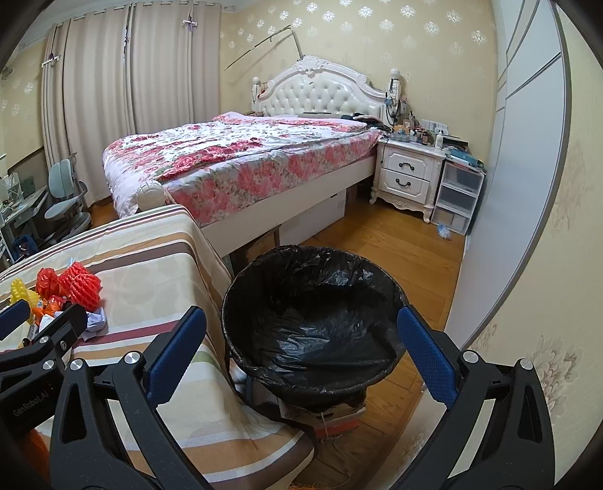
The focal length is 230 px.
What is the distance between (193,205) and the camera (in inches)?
27.93

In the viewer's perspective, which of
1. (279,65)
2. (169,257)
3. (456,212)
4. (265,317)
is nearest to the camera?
(169,257)

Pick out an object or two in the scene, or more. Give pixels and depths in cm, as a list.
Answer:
- wooden floor [396,241]: 142.5 cm
- black-lined bin [313,320]: 41.3 cm

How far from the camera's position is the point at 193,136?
1.317 m

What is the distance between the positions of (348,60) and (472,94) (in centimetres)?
122.5

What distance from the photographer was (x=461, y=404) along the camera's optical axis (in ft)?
0.137

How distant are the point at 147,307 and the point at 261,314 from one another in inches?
8.52

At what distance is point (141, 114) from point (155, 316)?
297.1 cm

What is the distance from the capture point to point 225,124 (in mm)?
2021

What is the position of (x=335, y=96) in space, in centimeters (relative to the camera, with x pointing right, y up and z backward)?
(32.1, 143.8, -193.9)

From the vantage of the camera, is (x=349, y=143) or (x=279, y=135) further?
(x=349, y=143)

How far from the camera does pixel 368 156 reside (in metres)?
1.590

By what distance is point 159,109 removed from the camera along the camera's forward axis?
2.110 m

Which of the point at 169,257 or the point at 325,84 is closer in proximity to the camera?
the point at 169,257

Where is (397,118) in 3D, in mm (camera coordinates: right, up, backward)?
(832, 1095, -1713)

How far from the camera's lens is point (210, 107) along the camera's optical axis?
2.669m

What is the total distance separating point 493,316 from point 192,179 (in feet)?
2.986

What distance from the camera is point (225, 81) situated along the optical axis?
2.647 m
